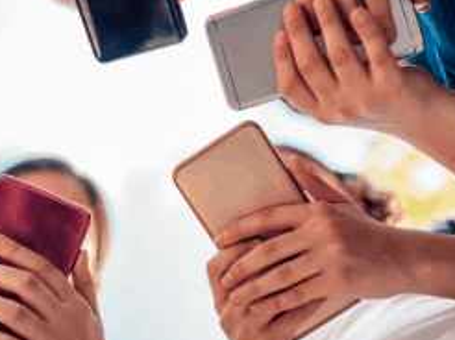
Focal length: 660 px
Q1. What's the range from the camera to the white smartphone at <259, 32>, in mm? Format: JSON
A1. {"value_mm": 422}

